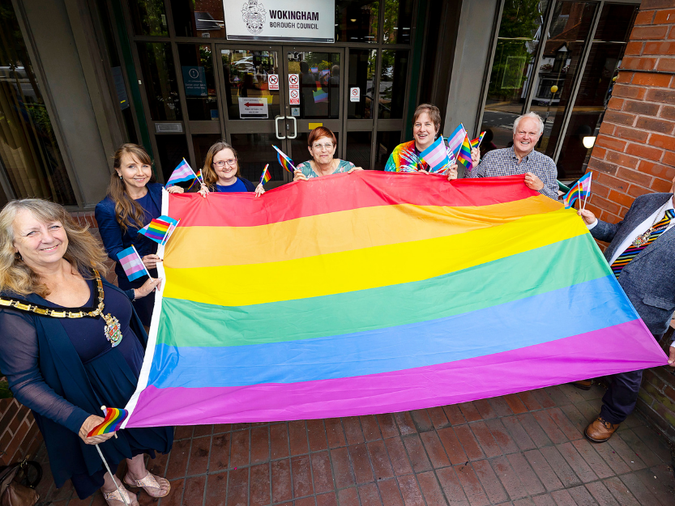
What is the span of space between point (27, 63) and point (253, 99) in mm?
2750

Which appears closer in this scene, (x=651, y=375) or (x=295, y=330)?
(x=295, y=330)

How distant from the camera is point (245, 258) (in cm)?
260

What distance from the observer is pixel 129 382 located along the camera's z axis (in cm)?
217

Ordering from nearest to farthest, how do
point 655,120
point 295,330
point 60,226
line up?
point 60,226, point 295,330, point 655,120

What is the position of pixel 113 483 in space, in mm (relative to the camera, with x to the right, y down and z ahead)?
(-1312, 1363, 2342)

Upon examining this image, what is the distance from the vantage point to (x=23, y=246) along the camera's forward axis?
1811 mm

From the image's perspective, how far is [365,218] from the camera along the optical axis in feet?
8.94

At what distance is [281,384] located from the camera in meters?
2.10

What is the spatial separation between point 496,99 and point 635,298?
498cm

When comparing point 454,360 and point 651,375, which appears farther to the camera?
point 651,375

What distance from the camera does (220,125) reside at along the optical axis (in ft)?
20.1

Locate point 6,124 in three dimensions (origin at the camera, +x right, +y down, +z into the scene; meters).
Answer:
(-4.28, -1.68, 5.25)

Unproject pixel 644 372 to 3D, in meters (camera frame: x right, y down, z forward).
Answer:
(2.42, 0.94, 2.85)

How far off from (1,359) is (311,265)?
5.12 feet

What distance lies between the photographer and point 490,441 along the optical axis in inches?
109

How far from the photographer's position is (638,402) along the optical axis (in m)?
2.94

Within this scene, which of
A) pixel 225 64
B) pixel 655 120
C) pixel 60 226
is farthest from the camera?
pixel 225 64

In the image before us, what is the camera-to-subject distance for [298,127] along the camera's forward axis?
250 inches

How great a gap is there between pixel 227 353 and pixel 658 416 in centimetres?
320

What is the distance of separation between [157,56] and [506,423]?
20.5 feet

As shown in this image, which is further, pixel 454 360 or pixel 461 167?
pixel 461 167

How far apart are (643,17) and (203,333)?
3903 millimetres
